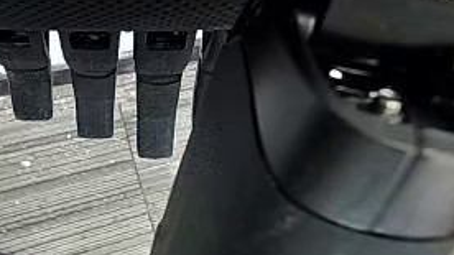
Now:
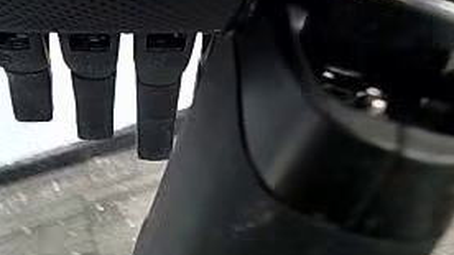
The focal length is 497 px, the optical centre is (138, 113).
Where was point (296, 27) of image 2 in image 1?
on the gripper
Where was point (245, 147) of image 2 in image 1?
on the gripper
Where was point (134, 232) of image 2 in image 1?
hidden
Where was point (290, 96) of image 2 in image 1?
on the gripper
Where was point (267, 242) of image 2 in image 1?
on the gripper
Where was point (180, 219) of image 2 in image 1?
on the gripper
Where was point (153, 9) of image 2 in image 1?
on the gripper
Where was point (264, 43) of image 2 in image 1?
on the gripper
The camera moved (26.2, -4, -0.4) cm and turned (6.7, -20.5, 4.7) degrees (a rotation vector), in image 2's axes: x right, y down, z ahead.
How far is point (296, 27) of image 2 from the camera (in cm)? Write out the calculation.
Match in image 1: it moves with the camera, so can't triangulate
Depth by eye ~ 6.6 cm
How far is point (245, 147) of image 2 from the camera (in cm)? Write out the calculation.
Match in image 1: it moves with the camera, so can't triangulate
Depth by eye ~ 7.1 cm
